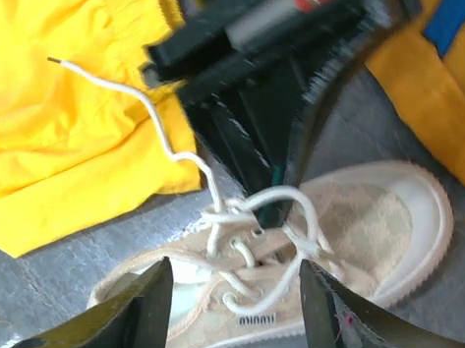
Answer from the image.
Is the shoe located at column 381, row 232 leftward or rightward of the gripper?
right
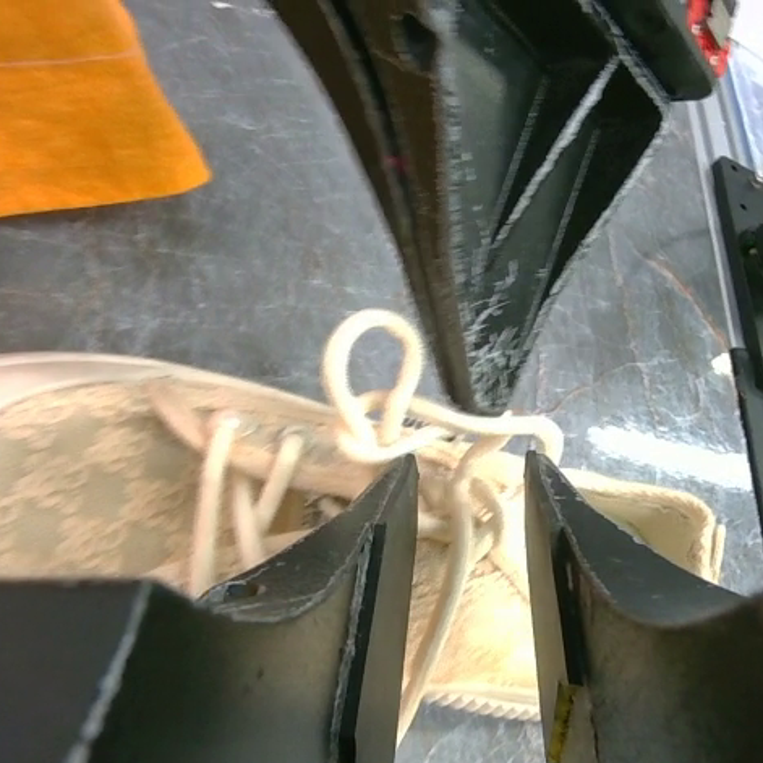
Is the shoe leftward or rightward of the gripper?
left
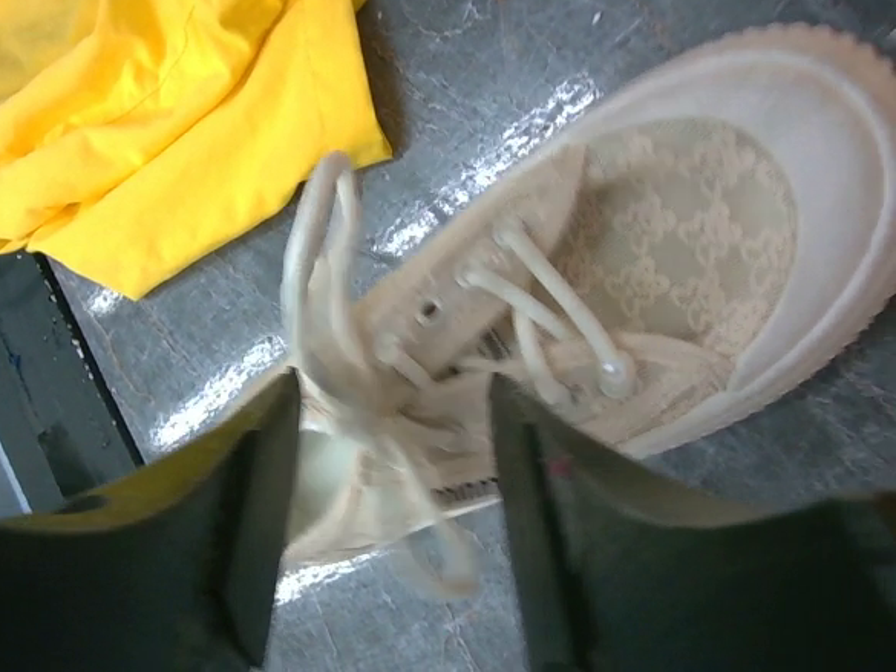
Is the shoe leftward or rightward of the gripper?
right
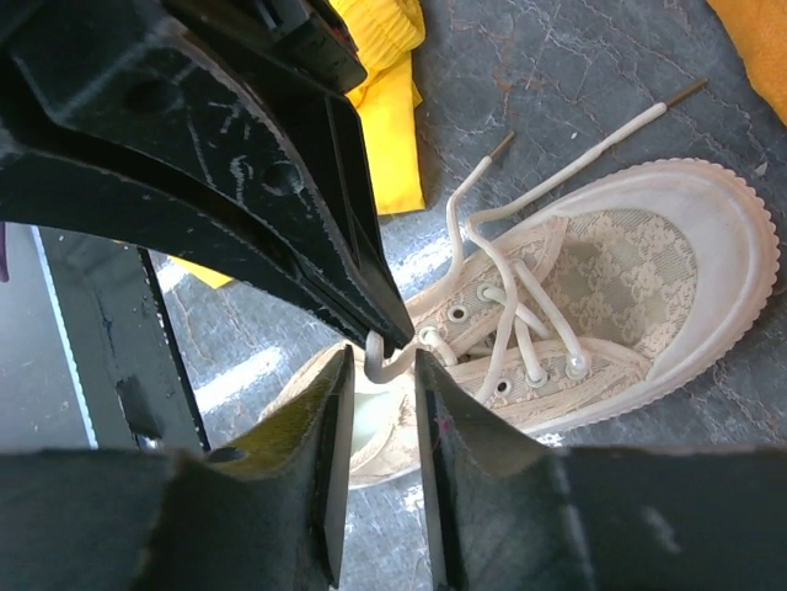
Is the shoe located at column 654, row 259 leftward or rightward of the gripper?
right
